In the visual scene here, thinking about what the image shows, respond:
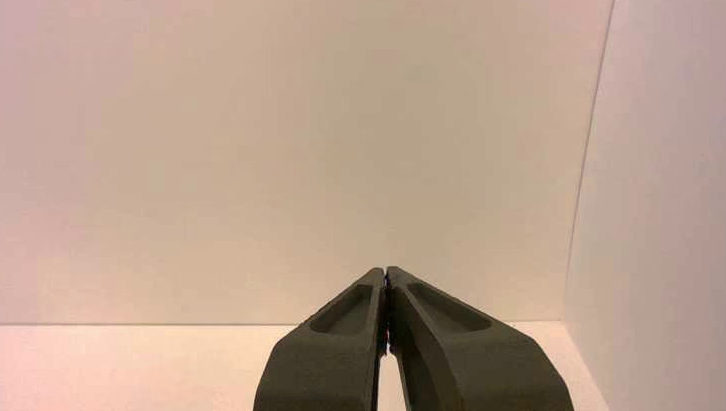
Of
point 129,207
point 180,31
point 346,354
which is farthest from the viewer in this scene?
point 129,207

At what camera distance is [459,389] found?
70 millimetres

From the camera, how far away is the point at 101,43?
455 millimetres

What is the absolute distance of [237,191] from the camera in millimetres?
511

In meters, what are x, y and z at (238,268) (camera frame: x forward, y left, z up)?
(0.549, 0.161, -0.082)

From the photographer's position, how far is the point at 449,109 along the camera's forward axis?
47.0 cm

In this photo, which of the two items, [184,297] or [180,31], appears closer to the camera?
[180,31]

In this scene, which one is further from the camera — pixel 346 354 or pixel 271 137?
pixel 271 137

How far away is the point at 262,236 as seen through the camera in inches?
20.90

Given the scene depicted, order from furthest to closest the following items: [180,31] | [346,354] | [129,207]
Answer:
1. [129,207]
2. [180,31]
3. [346,354]

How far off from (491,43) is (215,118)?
12.28 inches

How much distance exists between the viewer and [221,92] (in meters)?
0.469

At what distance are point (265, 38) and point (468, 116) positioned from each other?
23.4 centimetres

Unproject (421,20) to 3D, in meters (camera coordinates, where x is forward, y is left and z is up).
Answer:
(0.438, -0.060, 0.191)

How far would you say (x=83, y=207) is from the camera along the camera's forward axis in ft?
1.732

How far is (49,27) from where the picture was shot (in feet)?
1.480

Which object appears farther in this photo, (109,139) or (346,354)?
(109,139)

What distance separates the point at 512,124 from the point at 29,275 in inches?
25.64

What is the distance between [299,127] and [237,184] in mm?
104

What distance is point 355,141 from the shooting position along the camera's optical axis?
0.484 m

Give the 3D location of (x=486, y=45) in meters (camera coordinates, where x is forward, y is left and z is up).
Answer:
(0.447, -0.130, 0.169)

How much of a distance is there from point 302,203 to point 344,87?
0.478 feet

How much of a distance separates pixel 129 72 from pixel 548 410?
0.521 metres
